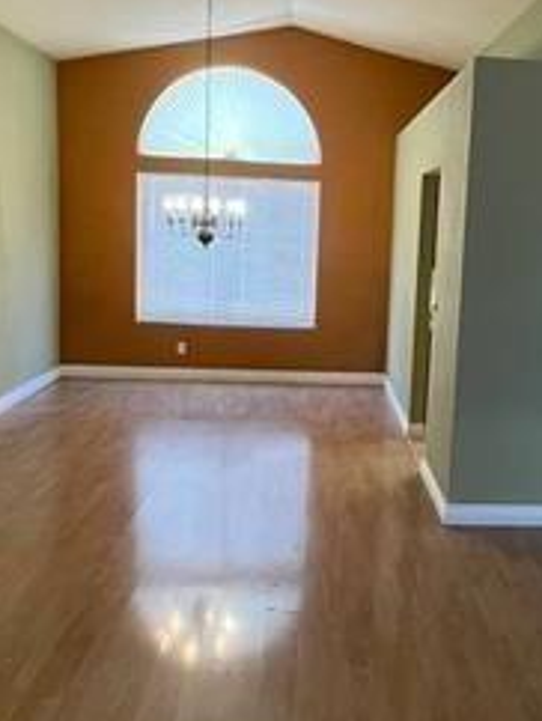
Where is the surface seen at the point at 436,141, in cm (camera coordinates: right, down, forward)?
(115, -151, 520)

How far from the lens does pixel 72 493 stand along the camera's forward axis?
15.8 ft

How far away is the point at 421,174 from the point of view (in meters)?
5.77

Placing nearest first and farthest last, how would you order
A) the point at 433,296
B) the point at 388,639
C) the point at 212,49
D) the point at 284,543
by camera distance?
the point at 388,639 < the point at 284,543 < the point at 433,296 < the point at 212,49

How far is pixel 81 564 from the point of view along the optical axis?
3.83 meters

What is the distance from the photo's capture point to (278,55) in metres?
7.36

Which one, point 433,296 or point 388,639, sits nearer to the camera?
point 388,639

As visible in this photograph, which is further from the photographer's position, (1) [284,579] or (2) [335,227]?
(2) [335,227]

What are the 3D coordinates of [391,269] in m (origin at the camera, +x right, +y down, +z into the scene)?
(1.20, -0.90, 7.50)

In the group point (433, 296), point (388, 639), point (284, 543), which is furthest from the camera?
point (433, 296)

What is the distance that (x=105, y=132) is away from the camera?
7593mm

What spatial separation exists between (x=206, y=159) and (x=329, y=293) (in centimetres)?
173

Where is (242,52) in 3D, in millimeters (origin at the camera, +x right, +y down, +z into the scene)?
(-242, -2944, 7388)

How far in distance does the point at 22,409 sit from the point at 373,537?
3.67m

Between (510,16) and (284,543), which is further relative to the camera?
(510,16)

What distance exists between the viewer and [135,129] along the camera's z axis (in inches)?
298

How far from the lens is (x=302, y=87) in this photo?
7.39 metres

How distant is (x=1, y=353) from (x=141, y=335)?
1568mm

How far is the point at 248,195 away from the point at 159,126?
3.47ft

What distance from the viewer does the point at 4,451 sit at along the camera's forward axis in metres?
5.64

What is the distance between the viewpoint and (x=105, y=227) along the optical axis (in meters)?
7.72

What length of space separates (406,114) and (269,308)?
7.56ft

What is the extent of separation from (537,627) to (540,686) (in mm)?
447
